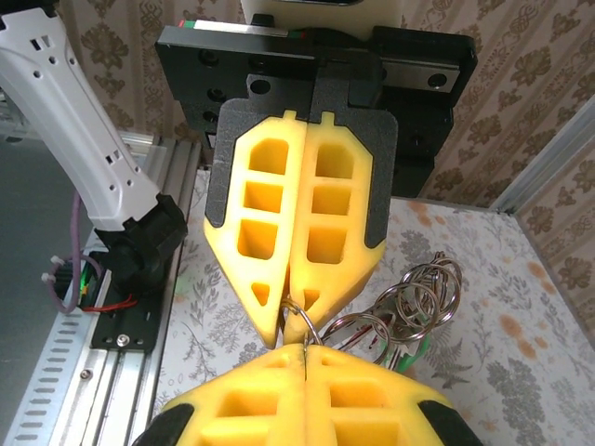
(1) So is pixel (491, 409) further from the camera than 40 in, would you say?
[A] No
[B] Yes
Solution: [A] No
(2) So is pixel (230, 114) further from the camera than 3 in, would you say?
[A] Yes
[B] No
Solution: [A] Yes
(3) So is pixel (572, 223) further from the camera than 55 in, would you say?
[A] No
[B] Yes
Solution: [A] No
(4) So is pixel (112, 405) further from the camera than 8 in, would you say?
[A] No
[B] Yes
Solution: [B] Yes
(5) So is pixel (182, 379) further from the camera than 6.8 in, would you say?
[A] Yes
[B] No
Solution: [A] Yes
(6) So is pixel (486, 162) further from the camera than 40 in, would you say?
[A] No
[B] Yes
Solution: [A] No
